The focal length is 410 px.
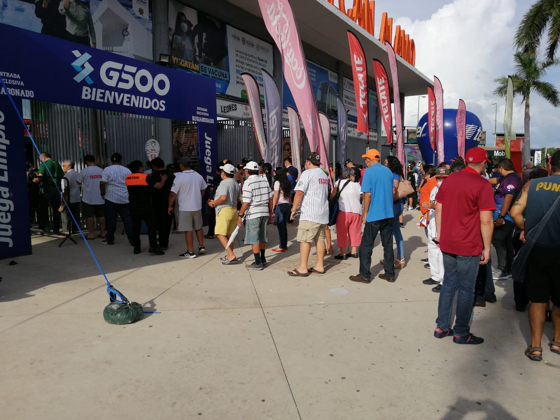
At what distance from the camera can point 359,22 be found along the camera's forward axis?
865 inches

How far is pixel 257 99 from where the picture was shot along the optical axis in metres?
13.5

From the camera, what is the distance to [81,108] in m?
9.87

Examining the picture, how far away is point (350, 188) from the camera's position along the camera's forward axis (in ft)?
23.8

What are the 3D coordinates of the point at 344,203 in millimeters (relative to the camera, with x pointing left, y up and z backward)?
(-1130, 120, -7266)

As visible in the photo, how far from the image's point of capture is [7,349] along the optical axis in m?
3.74

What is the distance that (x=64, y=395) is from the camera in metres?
3.01

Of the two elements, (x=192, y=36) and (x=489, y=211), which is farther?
(x=192, y=36)

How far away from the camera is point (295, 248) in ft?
28.1

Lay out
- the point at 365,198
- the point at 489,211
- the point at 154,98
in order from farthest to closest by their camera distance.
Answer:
the point at 154,98, the point at 365,198, the point at 489,211

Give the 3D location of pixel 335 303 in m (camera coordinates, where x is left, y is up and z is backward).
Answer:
(-0.68, -1.15, -5.08)

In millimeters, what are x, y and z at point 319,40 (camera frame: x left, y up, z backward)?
(-2074, 8835, -21562)

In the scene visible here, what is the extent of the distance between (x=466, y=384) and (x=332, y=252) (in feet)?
16.1

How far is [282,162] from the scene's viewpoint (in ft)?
48.9

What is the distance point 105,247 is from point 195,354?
18.0 feet

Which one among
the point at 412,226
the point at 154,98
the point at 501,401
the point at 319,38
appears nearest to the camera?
the point at 501,401

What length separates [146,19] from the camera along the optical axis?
12.9 metres

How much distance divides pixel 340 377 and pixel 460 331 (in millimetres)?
1412

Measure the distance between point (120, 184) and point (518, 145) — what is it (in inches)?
430

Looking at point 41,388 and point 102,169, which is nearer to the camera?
point 41,388

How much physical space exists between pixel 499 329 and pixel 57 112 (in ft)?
32.9

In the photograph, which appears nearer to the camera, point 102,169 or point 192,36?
point 102,169

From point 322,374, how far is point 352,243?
4.28 metres
